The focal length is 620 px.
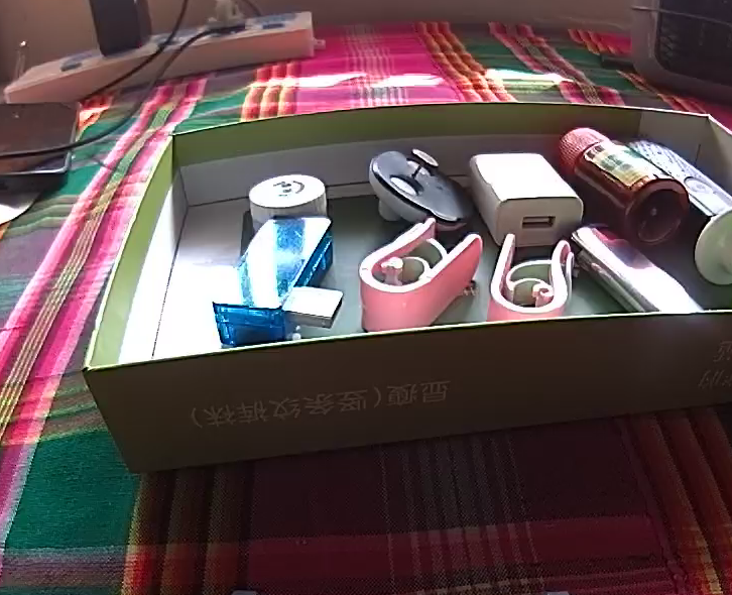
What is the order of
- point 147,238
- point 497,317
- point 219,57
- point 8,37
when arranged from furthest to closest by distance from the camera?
point 8,37
point 219,57
point 147,238
point 497,317

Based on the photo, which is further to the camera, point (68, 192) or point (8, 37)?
point (8, 37)

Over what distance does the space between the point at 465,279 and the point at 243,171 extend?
0.367 ft

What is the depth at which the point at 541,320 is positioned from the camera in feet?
0.42

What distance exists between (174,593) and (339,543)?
0.04 metres

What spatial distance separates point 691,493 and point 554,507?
37 mm

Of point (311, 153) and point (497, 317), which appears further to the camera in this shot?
point (311, 153)

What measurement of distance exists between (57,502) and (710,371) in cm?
17.4

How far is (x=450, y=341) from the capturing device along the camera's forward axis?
5.09 inches

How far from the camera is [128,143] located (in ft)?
1.09

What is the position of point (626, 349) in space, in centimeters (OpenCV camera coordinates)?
(6.1, 1.0, 13.6)

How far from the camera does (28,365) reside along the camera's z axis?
0.610 ft

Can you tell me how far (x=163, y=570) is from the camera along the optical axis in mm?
125

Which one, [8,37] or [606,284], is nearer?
[606,284]

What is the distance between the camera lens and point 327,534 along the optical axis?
0.429ft

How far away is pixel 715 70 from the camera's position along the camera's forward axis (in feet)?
1.25

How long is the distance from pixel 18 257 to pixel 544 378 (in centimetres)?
22.5

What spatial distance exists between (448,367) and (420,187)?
3.92 inches

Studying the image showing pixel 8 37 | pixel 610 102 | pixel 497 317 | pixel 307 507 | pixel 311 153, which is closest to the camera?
pixel 307 507

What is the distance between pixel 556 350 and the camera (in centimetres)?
13.4

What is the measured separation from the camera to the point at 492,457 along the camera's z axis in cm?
14.6

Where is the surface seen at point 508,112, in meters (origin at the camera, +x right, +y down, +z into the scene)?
(0.058, -0.080, 0.249)

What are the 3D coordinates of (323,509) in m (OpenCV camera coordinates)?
(-0.010, 0.048, 0.136)
